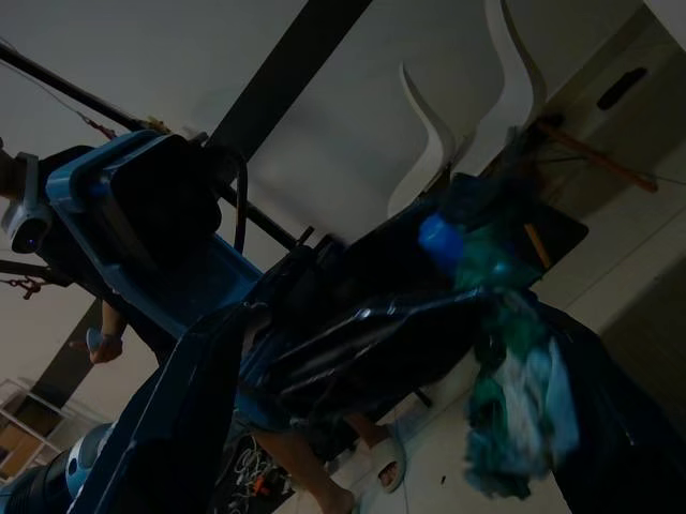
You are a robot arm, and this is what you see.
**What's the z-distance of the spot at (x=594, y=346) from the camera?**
I'd say 3.2 in.

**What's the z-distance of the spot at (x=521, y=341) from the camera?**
I'd say 3.5 in.

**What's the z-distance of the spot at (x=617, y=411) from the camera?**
I'd say 2.7 in.

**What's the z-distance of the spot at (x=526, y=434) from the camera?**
I'd say 3.3 in.

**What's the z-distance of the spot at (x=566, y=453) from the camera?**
I'd say 3.0 in.

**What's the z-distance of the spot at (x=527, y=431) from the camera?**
I'd say 3.3 in.

